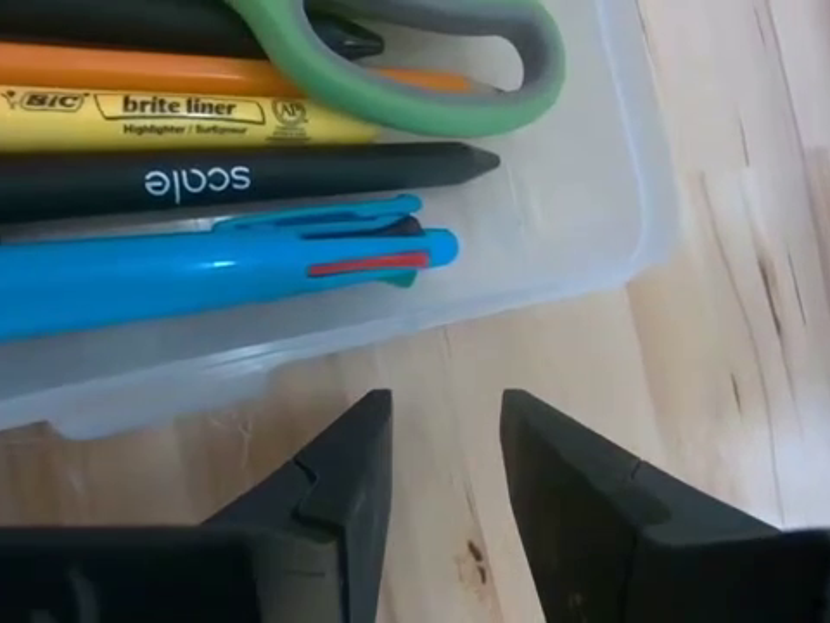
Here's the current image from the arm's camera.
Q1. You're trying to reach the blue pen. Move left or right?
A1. left

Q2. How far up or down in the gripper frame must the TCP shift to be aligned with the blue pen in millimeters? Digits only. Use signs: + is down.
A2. -30

